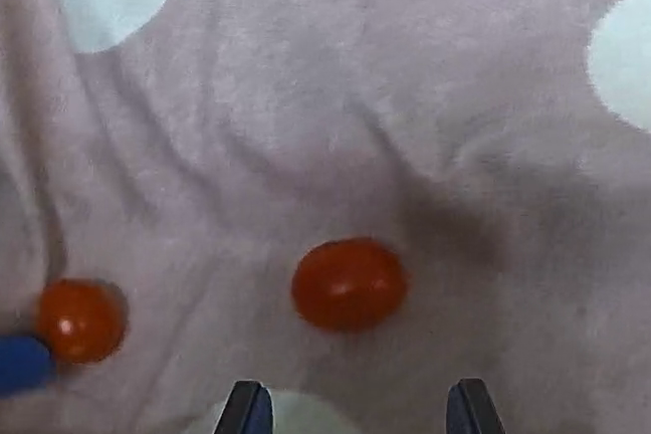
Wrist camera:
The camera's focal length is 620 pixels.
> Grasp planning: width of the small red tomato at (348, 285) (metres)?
0.031m
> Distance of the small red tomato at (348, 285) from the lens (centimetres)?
16.0cm
